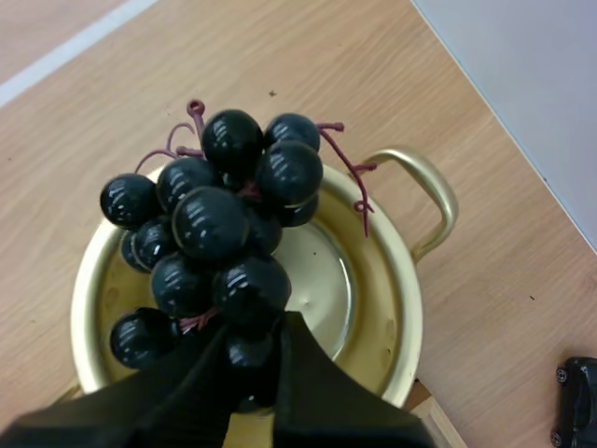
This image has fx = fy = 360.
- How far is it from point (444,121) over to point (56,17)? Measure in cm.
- 26.9 centimetres
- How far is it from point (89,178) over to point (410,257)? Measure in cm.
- 20.8 centimetres
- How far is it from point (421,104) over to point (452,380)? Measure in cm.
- 18.6 centimetres
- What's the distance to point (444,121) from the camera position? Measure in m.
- 0.244 metres
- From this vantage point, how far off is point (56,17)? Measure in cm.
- 24.0 centimetres
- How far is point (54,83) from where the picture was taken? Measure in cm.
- 23.8 centimetres
